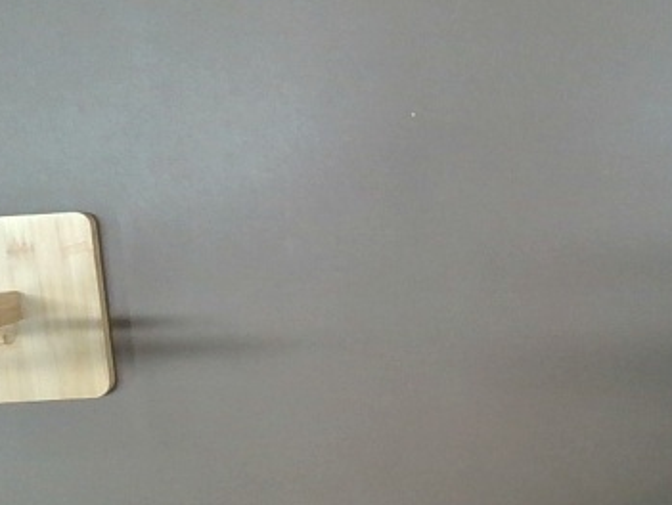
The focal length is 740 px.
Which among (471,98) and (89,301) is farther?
(89,301)

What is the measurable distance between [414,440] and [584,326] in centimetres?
17.8

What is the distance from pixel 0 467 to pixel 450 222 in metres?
0.450

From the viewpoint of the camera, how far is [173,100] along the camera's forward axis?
2.087ft

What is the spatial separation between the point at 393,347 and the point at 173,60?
0.300 meters

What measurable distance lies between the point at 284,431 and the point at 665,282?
353 millimetres

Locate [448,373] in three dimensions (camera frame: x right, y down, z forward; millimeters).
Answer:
(98, 105, 630)

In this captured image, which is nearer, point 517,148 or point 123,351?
point 517,148

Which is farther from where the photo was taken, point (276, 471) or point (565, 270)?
point (276, 471)

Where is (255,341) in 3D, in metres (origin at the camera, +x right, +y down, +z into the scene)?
(-0.067, 0.077, 0.646)

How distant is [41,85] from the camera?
2.123 feet

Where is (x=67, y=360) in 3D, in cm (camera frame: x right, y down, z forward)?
(-22.6, 9.3, 65.5)

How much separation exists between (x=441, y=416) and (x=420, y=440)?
0.095ft

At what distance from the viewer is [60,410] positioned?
670 millimetres

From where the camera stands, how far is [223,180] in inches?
25.09

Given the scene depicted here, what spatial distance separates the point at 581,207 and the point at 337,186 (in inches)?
8.05

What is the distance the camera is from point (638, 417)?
616mm

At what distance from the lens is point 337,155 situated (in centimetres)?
62.5

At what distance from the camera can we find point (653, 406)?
24.16 inches

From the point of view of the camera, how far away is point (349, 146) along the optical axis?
2.045ft

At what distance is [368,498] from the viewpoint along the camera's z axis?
0.647 m
